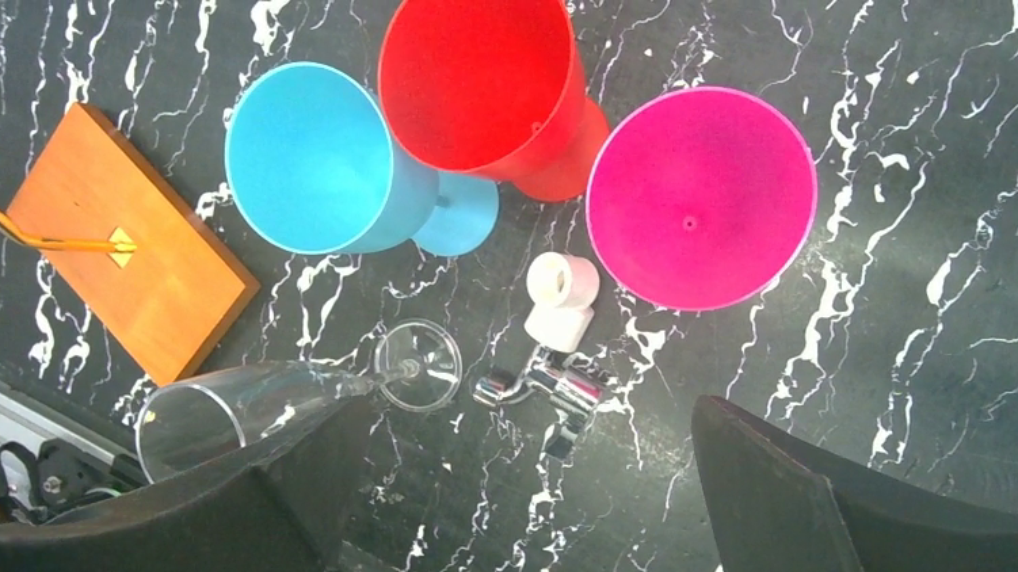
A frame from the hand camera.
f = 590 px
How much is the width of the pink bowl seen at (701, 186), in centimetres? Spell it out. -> eight centimetres
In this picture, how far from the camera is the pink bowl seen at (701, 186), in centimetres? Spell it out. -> thirty centimetres
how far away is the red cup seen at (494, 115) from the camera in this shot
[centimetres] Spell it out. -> thirty-one centimetres
